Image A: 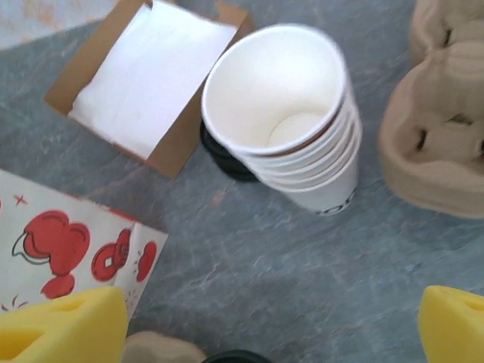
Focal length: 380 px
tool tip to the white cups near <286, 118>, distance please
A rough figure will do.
Around 22 centimeters.
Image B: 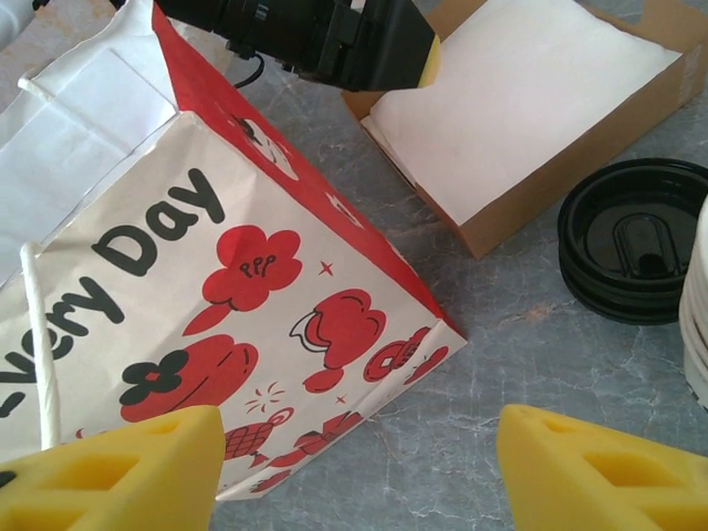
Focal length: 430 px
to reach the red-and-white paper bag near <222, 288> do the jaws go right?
No.
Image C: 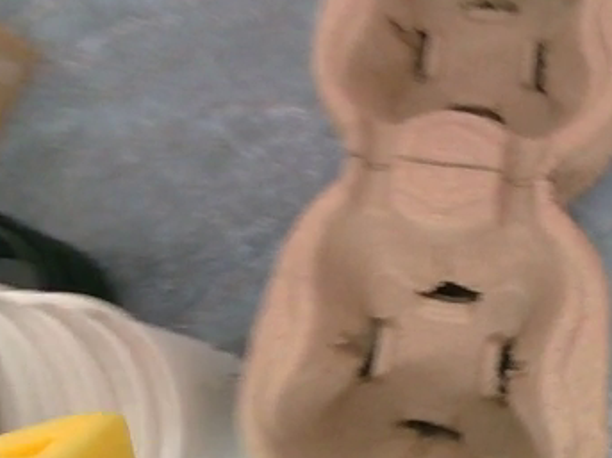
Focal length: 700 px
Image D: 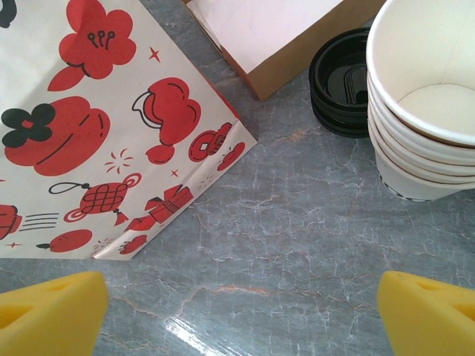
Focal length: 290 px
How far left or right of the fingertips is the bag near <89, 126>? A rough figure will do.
10 centimeters to the left.
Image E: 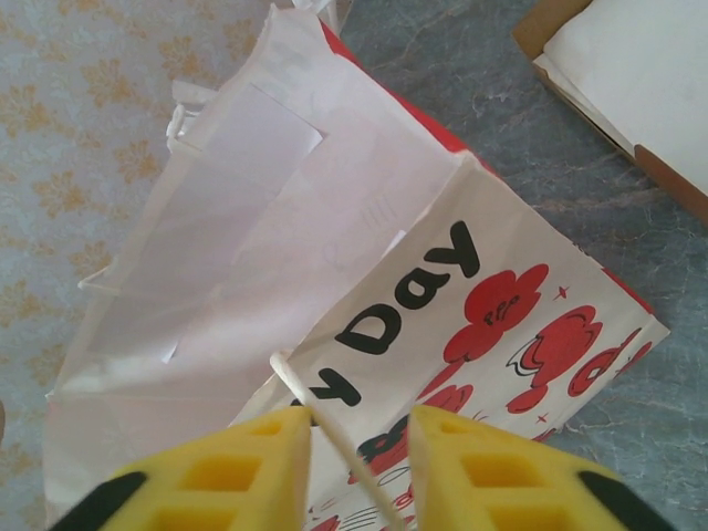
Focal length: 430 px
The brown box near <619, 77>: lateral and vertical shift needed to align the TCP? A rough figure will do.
19 centimeters to the right, 6 centimeters up.
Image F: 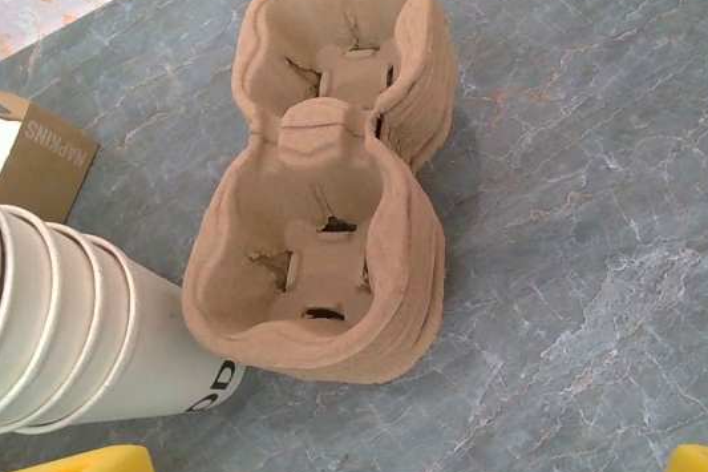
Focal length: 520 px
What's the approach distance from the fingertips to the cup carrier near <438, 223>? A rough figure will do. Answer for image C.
Around 12 centimeters.
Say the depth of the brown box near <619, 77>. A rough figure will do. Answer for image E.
Around 30 centimeters.
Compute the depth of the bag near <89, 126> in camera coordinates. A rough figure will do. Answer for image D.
Around 18 centimeters.
